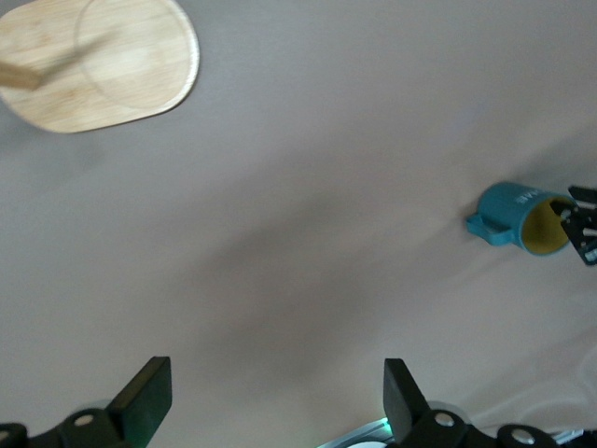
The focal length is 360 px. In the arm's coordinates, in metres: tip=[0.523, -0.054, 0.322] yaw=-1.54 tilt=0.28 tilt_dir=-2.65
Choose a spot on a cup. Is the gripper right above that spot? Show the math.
Cup: at (509, 213)
Going straight down, the gripper lands at: (261, 193)
Error right in the image ≈ 0.313 m
Error up in the image ≈ -0.026 m
Image right, in the arm's axes = (cos(yaw), sin(yaw)) = (cos(-1.54), sin(-1.54)) = (0.031, -1.000)
Image up, in the arm's axes = (-sin(yaw), cos(yaw)) = (1.000, 0.031)
Move = error right × image right + error up × image up = 0.313 × (0.031, -1.000) + (-0.026) × (1.000, 0.031) = (-0.016, -0.314) m
New position = tip + move = (0.523, -0.054) + (-0.016, -0.314) = (0.507, -0.368) m
Length of the move = √((-0.016)² + (-0.314)²) = 0.314 m
Lined up (within 0.02 m)? 0.314 ≥ 0.02, so no
